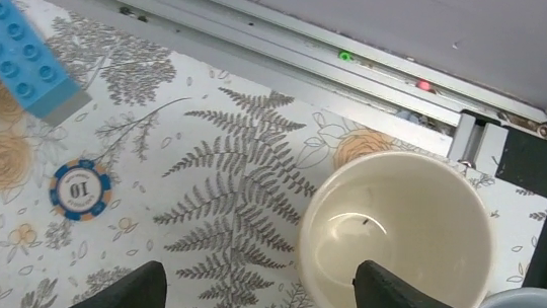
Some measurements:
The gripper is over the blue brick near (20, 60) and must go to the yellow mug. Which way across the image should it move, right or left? right
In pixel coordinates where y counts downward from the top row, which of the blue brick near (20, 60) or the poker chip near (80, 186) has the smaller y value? the blue brick
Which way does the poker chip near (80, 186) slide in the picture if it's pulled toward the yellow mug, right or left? right
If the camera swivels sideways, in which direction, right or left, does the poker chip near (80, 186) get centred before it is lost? left
